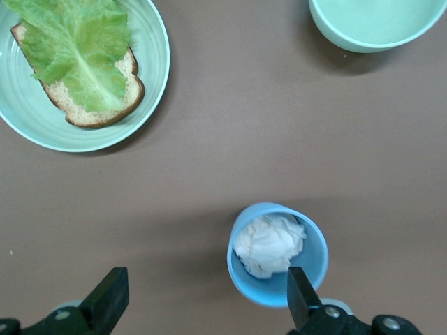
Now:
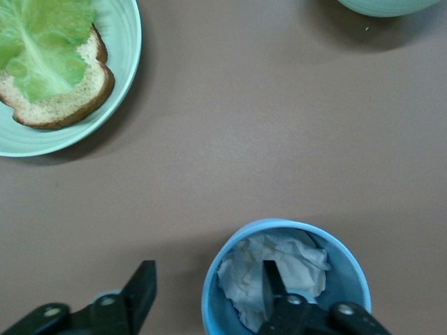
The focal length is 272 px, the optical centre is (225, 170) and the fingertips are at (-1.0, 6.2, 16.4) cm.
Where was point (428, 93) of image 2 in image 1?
[386, 110]
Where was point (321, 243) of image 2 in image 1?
[301, 221]
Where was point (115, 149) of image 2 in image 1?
[146, 145]
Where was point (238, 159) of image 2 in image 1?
[242, 155]
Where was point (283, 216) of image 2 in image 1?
[275, 200]
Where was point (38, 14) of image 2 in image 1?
[86, 36]
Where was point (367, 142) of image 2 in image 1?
[339, 145]
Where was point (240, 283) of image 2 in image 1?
[245, 245]
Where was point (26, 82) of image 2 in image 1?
[84, 96]
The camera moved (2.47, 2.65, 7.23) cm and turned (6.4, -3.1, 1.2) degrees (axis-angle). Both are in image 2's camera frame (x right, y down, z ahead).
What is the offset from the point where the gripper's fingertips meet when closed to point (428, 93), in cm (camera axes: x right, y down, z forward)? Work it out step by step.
In image 1: (386, 110)
Lens distortion: small
Without the rotation = (386, 110) rotated by (-6.4, 3.1, -1.2) degrees = (402, 136)
Shift in y = 136 − 93 = 43 px
Pixels from centre = 136 − 170 = -34 px
Depth = (focal length × move down − pixels from centre × move ahead) / shift = (272 × 2.65 − (-34) × 7.23) / 43 = (720.8 − (-245.82)) / 43 = 966.62 / 43 = 22.5 cm
Right of the camera ≈ 17.0 cm
Down from the camera ≈ -6.5 cm
Offset = (right, down, depth) − fingertips = (17.0, -6.5, 22.5) − (-1.0, 6.2, 16.4) = (18.0, -12.7, 6.1) cm
Between the fingers? no
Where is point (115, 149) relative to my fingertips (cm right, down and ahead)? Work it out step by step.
In image 1: (146, 145)
Lens distortion: small
Without the rotation = (146, 145) rotated by (-6.4, 3.1, -1.2) degrees = (162, 177)
Shift in x = 162 − 115 = 47 px
Pixels from centre = 162 − 225 = -63 px
Depth = (focal length × move right − pixels from centre × move ahead) / shift = (272 × 2.47 − (-63) × 7.23) / 47 = (671.84 − (-455.49)) / 47 = 1127.33 / 47 = 24.0 cm
Right of the camera = (x − centre x) × depth / focal length = (115 − 225) × 24.0 / 272 = -9.7 cm
Down from the camera = (y − centre y) × depth / focal length = (149 − 170) × 24.0 / 272 = -1.9 cm
Offset = (right, down, depth) − fingertips = (-9.7, -1.9, 24.0) − (-1.0, 6.2, 16.4) = (-8.7, -8.1, 7.6) cm
Between the fingers? no
